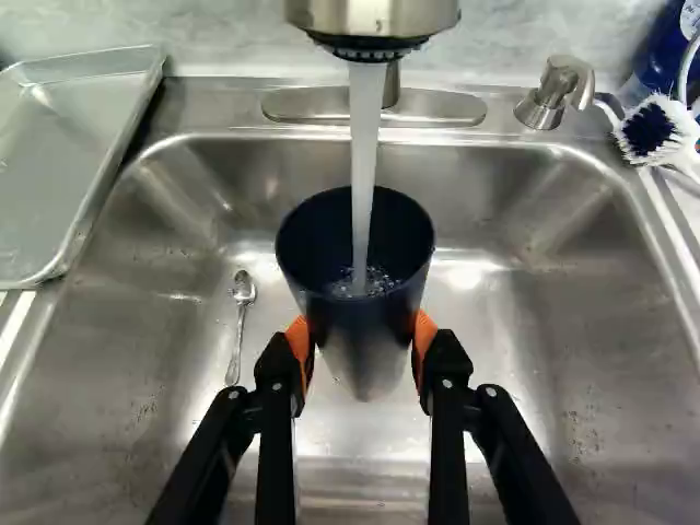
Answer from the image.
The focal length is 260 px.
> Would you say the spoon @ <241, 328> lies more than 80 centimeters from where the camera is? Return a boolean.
false
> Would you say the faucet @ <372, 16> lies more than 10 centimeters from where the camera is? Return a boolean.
false
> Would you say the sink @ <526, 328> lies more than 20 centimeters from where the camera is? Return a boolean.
true
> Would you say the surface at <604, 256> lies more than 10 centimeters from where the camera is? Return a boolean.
true
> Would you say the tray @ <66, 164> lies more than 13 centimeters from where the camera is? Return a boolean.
true
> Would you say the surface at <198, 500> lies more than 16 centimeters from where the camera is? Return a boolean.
false
